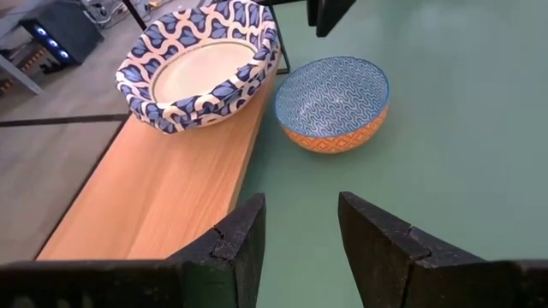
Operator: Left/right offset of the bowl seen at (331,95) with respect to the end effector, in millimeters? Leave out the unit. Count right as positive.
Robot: 61
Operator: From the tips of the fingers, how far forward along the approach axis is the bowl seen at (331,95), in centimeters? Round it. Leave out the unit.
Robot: 27
